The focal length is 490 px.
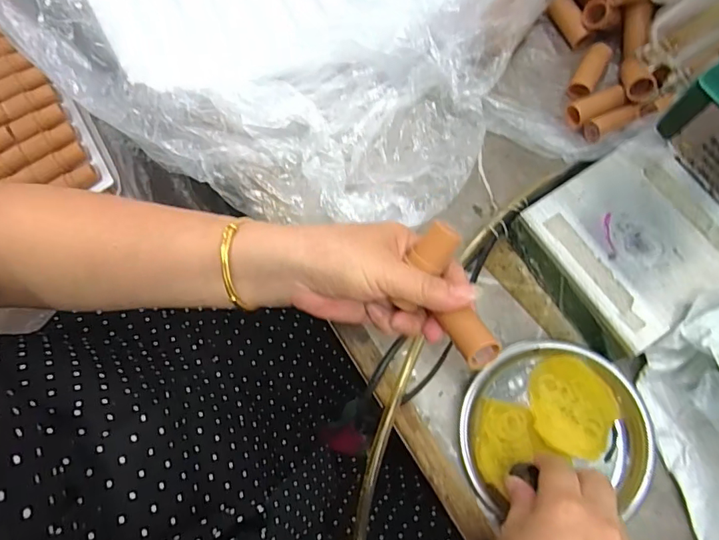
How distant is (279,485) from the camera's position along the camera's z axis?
0.372m

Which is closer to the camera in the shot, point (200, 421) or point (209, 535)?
point (209, 535)

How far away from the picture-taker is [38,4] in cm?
36.5

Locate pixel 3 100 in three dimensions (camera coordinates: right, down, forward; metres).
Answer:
(-0.409, -0.195, 0.562)

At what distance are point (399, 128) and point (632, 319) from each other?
0.220m

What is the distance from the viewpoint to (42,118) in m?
0.556

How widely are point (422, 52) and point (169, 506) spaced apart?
1.135 feet

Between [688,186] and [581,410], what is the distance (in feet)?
0.587

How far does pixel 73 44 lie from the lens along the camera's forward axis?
0.373m

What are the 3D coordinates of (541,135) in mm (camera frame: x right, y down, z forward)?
(155, -114, 417)

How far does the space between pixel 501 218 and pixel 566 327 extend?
0.097 meters

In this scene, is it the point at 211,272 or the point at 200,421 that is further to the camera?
the point at 200,421

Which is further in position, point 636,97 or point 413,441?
point 636,97

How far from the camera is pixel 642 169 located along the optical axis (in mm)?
359

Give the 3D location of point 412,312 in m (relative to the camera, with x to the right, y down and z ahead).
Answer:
(0.034, 0.027, 0.311)

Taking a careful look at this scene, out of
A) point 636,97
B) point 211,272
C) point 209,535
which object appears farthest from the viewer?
point 636,97

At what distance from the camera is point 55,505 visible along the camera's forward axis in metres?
0.199

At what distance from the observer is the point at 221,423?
0.344 m

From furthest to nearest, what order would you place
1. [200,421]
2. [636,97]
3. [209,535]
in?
[636,97] > [200,421] > [209,535]

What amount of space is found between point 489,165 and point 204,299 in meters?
0.257

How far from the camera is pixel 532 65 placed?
44.0 centimetres

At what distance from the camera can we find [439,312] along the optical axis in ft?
0.957

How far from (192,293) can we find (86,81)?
0.638 feet
